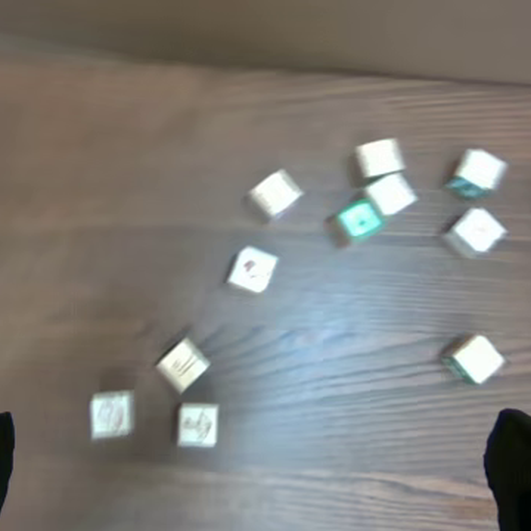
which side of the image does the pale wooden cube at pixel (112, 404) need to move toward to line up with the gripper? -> Right.
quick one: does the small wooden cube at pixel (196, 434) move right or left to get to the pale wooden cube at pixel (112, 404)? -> Left.
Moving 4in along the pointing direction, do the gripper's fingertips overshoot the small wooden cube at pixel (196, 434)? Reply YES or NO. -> NO.
